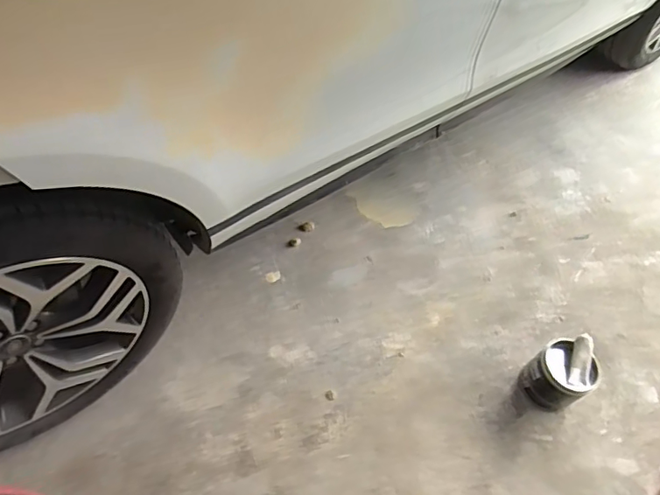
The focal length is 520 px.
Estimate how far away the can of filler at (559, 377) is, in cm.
139.9
